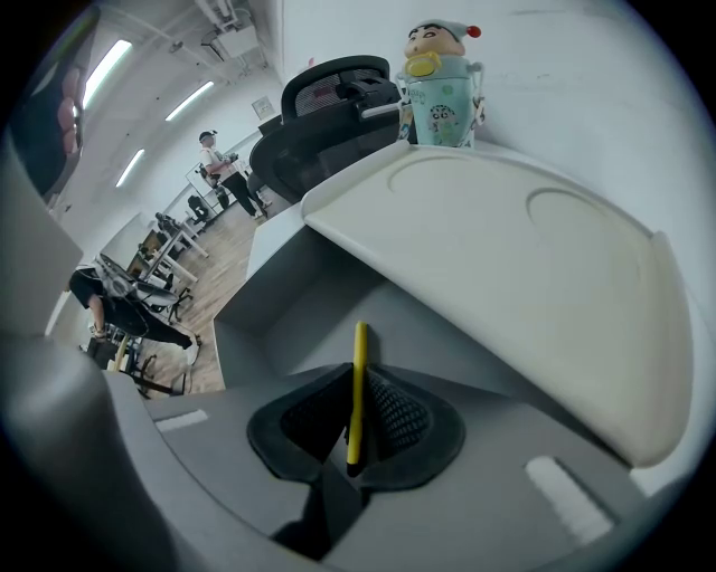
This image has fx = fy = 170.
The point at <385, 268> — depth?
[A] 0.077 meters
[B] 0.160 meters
A
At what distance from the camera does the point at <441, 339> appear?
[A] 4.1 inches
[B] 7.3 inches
A
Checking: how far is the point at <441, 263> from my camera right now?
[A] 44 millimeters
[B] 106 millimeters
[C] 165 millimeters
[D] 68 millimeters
D
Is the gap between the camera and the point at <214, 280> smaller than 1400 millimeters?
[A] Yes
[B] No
B
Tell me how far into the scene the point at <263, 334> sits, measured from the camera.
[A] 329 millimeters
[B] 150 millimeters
B
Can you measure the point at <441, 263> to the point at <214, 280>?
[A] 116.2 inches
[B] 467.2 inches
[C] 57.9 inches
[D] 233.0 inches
A
